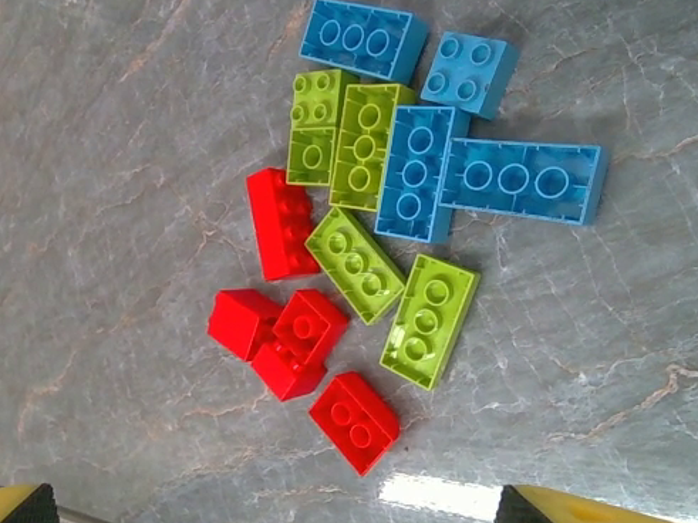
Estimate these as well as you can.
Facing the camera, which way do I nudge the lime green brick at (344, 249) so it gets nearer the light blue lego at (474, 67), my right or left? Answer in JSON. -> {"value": "left"}
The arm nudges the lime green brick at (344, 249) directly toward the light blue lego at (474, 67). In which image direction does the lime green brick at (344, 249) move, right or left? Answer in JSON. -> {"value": "right"}
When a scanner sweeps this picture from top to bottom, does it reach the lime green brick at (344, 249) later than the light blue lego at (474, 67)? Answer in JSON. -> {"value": "yes"}
